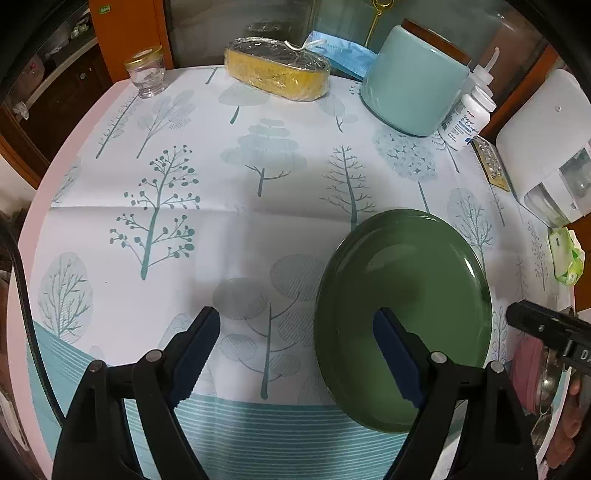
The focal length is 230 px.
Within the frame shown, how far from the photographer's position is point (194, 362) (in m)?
0.082

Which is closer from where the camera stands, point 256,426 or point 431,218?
point 256,426

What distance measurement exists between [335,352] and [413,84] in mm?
260

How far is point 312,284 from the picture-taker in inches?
6.40

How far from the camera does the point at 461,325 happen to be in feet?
0.530

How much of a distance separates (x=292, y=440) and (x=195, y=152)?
258mm

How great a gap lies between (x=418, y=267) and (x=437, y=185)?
11.3cm

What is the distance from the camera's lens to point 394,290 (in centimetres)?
16.4

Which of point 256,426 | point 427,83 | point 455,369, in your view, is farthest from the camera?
point 427,83

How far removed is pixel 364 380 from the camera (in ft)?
0.457

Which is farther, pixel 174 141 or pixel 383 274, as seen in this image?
pixel 174 141

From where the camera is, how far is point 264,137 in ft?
0.655

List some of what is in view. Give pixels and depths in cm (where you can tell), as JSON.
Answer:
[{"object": "squeeze bottle", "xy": [484, 77]}, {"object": "white appliance", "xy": [547, 147]}, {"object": "wrapped yellow container", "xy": [277, 74], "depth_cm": 19.2}, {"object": "dark green plate", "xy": [402, 291], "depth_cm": 16.5}, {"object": "white pill bottle", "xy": [465, 121], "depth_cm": 19.6}, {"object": "small glass jar", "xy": [146, 72]}]

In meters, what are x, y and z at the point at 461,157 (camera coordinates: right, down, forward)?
(0.244, -0.136, 0.244)

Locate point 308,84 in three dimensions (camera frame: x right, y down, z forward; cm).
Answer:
(1.6, -18.2, 20.1)

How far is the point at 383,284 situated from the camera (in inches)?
6.42

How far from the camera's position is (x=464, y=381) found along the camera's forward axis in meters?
0.055

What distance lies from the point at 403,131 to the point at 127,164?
0.313 m
